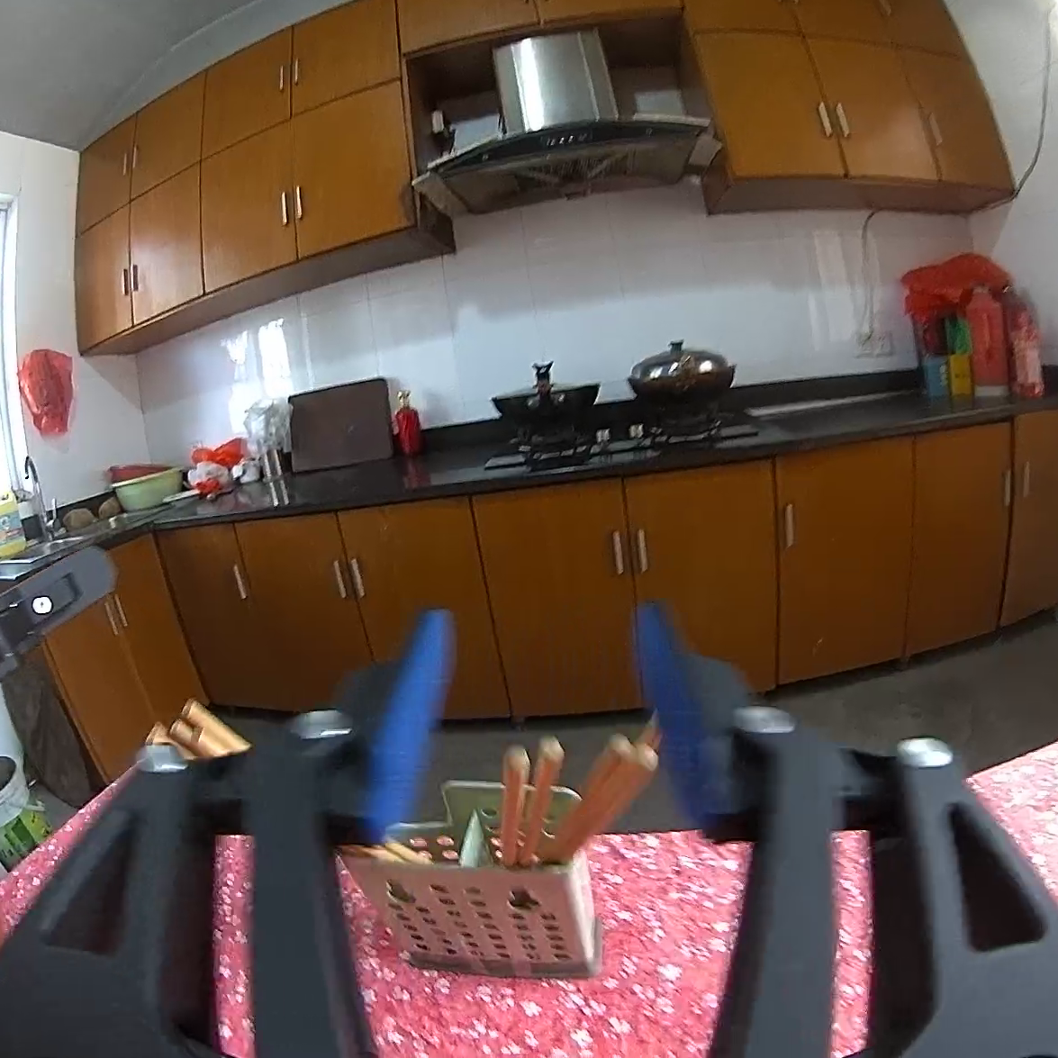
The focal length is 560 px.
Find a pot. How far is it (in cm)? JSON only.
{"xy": [681, 373], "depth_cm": 146.0}
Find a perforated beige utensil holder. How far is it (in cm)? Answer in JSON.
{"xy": [465, 914], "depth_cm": 24.1}
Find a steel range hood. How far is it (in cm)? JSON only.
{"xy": [566, 141], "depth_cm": 131.8}
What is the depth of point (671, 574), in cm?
137.3
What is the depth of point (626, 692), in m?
1.458
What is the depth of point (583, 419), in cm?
158.7
